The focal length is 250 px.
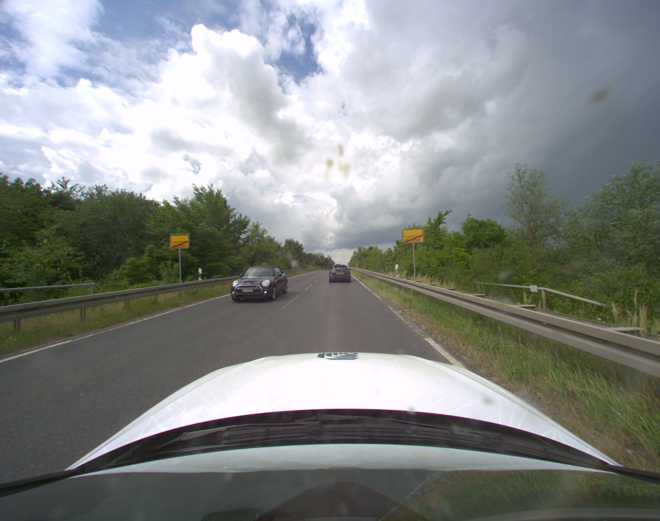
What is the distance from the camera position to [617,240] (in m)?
9.84

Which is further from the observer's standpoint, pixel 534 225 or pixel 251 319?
pixel 534 225

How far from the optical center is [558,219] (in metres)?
14.6

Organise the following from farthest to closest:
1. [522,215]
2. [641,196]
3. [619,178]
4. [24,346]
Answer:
[522,215] > [619,178] > [641,196] > [24,346]

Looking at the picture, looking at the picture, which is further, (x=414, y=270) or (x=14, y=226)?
(x=14, y=226)

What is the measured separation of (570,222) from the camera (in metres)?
11.8

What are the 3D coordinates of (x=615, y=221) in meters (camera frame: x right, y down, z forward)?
(11.42, -1.50, 10.04)

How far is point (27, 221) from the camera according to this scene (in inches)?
886

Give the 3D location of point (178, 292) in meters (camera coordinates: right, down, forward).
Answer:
(-6.73, 1.41, 10.66)

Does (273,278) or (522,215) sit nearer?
(273,278)

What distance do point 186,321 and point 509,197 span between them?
18.1m

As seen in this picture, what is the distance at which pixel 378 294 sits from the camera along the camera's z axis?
36.9 feet

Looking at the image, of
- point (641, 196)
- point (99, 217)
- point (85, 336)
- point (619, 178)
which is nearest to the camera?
point (85, 336)

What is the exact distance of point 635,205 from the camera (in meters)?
10.2

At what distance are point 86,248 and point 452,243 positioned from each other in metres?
29.3

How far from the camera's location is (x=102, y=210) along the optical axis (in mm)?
17852

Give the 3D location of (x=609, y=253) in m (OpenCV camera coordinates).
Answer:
(15.01, -0.31, 13.50)

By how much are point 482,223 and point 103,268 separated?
94.6 ft

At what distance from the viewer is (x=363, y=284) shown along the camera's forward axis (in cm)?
1737

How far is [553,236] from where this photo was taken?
14302 mm

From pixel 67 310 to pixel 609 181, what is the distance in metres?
20.7

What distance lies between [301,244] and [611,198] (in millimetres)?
56818

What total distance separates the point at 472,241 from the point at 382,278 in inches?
229
